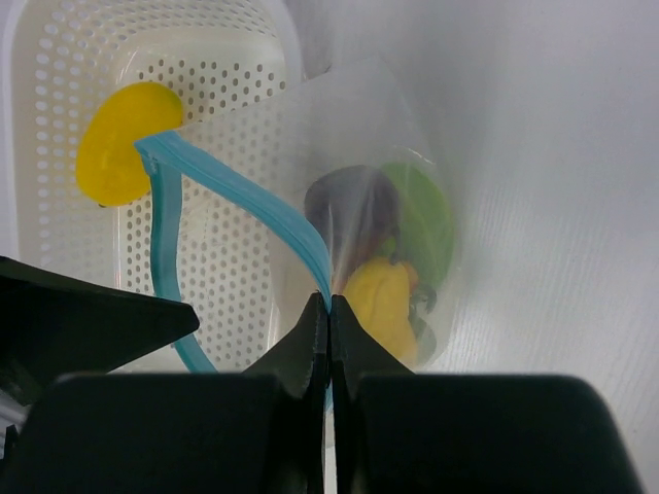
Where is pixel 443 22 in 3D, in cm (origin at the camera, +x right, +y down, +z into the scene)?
(7.7, -16.0, 27.9)

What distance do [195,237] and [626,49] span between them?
0.350 m

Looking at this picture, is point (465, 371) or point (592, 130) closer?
point (592, 130)

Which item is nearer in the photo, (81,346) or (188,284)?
(81,346)

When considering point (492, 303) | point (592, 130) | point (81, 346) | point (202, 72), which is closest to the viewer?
point (81, 346)

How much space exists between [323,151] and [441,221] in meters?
0.105

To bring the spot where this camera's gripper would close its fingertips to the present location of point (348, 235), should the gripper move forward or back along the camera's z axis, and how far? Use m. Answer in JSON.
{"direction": "forward", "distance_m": 0.166}

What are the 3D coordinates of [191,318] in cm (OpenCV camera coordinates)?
(-6.5, 3.0, 18.2)

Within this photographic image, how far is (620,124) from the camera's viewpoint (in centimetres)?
25.8

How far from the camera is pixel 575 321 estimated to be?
287 millimetres

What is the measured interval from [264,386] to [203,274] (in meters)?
0.354

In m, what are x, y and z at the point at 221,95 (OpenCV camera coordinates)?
(-0.093, -0.130, 0.334)

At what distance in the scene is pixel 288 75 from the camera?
0.231m

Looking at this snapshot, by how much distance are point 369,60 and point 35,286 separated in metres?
0.257

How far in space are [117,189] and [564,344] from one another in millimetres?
367

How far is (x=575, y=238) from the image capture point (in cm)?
27.8

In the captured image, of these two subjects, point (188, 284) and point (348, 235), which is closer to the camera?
point (348, 235)

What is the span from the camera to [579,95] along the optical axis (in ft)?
0.861

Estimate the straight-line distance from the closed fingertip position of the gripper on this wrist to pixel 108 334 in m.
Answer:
0.095

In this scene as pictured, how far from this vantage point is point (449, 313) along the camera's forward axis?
1.024ft

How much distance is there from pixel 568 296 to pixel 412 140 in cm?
15.9

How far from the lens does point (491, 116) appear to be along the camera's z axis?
280mm

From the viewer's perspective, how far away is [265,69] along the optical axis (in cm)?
31.9

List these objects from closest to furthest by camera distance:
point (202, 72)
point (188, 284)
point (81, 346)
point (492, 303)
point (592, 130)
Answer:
point (81, 346)
point (592, 130)
point (492, 303)
point (202, 72)
point (188, 284)

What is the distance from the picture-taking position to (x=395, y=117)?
11.81 inches

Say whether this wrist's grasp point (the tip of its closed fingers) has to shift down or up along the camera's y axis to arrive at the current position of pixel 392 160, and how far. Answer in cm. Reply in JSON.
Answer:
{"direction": "up", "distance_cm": 8.8}

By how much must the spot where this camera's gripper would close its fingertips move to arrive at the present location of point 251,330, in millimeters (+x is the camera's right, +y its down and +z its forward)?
(-73, 53, 217)
